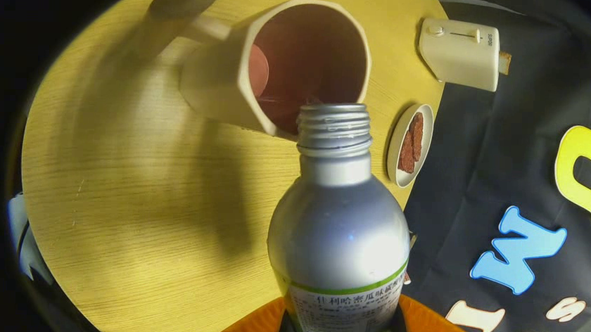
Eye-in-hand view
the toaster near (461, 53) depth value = 0.28 m
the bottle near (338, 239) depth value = 0.07 m
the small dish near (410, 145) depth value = 0.44 m
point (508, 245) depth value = 0.43 m
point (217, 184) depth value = 0.21 m
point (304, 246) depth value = 0.07 m
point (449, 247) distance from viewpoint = 0.57 m
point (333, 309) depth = 0.07 m
